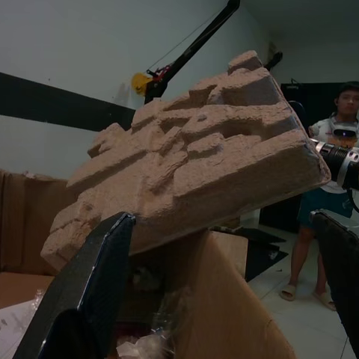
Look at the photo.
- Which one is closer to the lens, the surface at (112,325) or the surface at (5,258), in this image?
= surface at (112,325)
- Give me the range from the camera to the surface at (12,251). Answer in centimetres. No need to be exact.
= 47
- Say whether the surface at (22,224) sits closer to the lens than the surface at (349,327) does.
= nope
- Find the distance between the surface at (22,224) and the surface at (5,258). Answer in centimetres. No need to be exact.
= 7
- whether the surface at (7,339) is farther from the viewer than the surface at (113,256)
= yep
